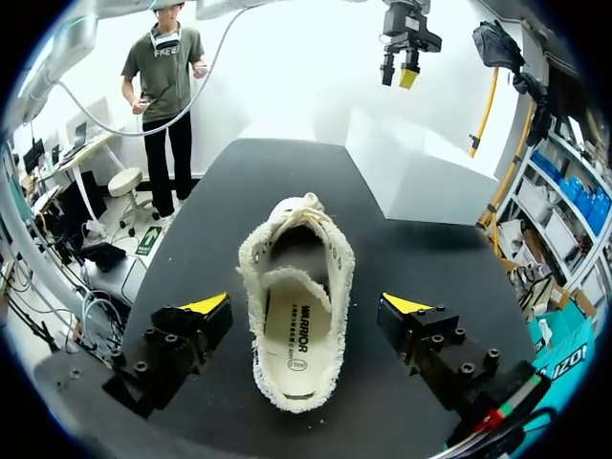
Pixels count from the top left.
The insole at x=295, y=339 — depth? 16.7 cm
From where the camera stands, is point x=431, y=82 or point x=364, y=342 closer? Point x=364, y=342
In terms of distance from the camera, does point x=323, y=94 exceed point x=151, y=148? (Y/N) Y
